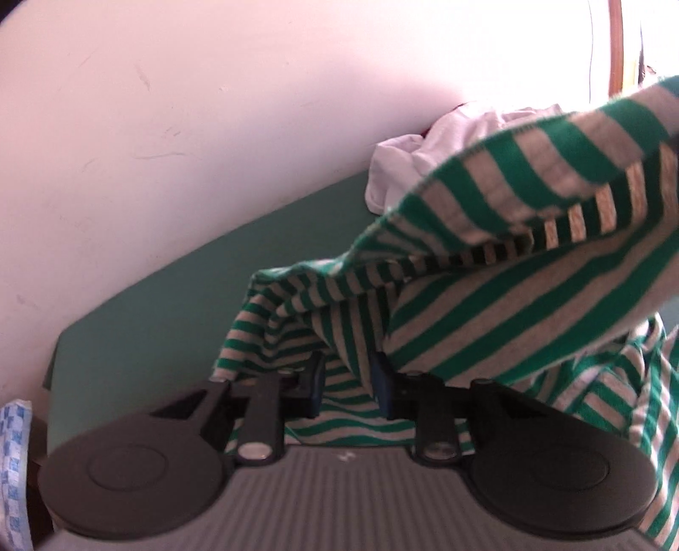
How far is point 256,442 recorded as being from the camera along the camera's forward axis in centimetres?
6.2

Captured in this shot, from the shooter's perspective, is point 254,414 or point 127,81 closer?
point 254,414

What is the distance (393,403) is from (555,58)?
0.94 metres

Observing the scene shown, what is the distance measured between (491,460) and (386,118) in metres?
0.47

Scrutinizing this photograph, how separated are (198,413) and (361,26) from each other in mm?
460

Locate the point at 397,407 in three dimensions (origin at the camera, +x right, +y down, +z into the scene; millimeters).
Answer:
(14, 39, 91)

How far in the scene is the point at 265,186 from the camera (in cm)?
39.4

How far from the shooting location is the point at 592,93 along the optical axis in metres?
0.74

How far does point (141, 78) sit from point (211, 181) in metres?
0.16

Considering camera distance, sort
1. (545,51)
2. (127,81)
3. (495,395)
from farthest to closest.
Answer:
(545,51) > (127,81) > (495,395)

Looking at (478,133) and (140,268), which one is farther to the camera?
(140,268)

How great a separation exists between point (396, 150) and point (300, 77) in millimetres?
166

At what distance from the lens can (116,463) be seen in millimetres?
43

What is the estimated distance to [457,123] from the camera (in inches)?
11.31

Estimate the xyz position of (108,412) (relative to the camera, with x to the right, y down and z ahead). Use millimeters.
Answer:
(-226, 121, 209)

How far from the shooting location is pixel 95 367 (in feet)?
0.82

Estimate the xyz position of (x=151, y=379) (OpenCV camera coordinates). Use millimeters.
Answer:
(-181, 89, 233)

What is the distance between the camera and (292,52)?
30.7 centimetres

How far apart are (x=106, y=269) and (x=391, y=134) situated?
0.45m

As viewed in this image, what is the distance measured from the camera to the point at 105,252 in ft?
1.00

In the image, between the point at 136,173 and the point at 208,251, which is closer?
the point at 136,173

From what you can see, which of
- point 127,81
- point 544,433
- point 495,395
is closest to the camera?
point 544,433

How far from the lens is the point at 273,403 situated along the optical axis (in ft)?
0.26
